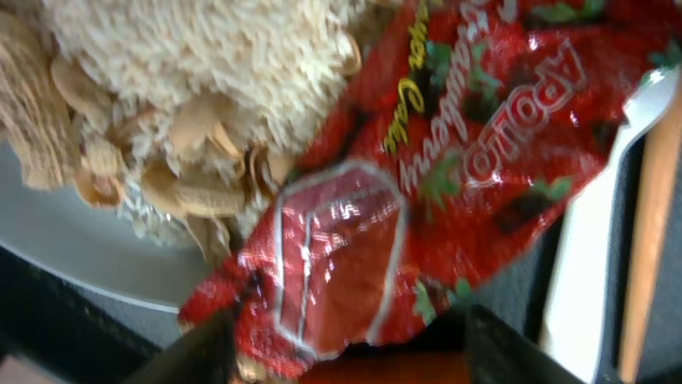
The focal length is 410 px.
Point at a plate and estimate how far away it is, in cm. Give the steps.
Position in the image: (70, 237)
Edge pixels: (46, 270), (83, 203)
Apparent size = sqrt((83 - 46)**2 + (270 - 203)**2) = 77 px
Physical size ~ 2.3 cm
Depth = focal length * physical size / apparent size = 410 * 2.3 / 77 = 12.2 cm
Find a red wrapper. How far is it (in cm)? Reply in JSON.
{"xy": [459, 147], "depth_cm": 8.6}
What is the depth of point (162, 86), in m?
0.097
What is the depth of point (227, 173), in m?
0.112
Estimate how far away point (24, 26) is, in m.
0.096
